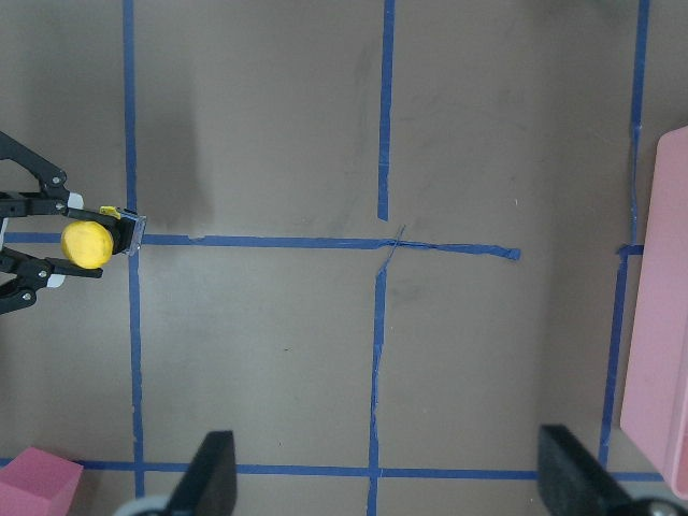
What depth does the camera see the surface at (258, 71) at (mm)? 462 mm.
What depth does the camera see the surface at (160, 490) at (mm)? 519 mm.
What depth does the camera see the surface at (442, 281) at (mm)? 487 mm.
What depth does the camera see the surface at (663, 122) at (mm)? 465 mm.
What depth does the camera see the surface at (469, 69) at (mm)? 460 mm.
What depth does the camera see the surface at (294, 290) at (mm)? 490 mm.
